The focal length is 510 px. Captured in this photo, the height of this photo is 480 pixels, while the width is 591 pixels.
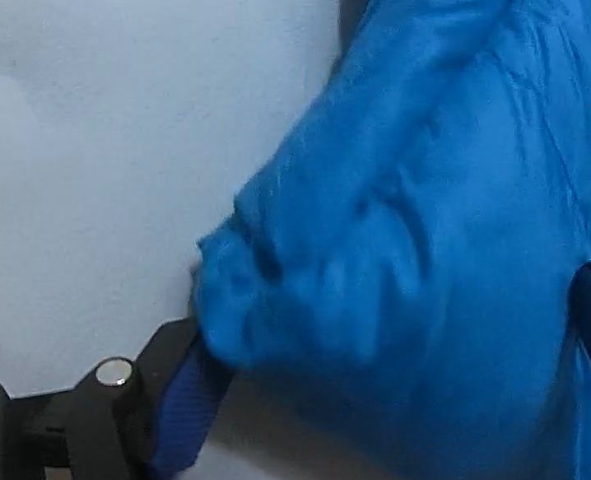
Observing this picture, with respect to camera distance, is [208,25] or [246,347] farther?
[208,25]

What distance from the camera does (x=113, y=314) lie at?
124mm

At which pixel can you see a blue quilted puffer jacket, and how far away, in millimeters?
[497,131], 93 millimeters

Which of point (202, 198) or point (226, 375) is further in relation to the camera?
point (202, 198)

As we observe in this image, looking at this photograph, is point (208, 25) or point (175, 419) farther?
point (208, 25)

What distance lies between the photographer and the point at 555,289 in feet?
0.333

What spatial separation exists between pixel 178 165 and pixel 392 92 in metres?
0.063

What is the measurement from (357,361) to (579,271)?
0.057 meters

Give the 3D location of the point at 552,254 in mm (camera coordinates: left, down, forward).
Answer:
(-55, 5, 101)

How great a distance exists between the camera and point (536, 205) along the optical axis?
98 millimetres

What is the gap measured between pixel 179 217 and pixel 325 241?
2.14 inches

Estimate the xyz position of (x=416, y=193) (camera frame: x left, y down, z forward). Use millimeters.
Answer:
(-22, -8, 90)

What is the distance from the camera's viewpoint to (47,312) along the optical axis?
4.62 inches

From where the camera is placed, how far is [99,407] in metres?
0.077

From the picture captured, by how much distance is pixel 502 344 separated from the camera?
3.86 inches

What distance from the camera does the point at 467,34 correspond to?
9.7 cm

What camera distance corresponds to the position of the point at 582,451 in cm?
11.5

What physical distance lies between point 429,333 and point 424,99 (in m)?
0.045
